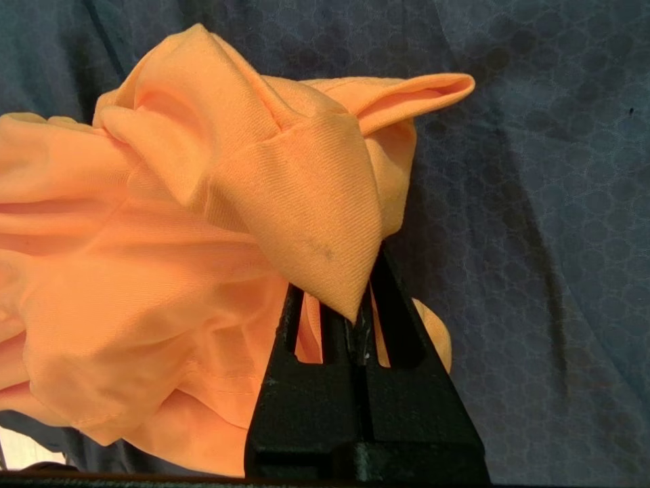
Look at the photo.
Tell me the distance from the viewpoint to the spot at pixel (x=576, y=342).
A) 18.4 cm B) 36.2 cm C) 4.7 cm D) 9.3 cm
A)
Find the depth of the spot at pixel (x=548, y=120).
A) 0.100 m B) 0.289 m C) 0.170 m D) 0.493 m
C)
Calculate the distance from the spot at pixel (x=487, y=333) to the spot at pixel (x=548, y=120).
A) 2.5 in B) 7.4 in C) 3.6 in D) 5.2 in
C)
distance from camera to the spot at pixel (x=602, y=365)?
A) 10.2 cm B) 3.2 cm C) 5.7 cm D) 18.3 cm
D)
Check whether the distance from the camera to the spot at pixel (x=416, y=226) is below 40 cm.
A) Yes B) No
A)
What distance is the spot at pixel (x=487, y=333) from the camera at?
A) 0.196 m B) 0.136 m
A)
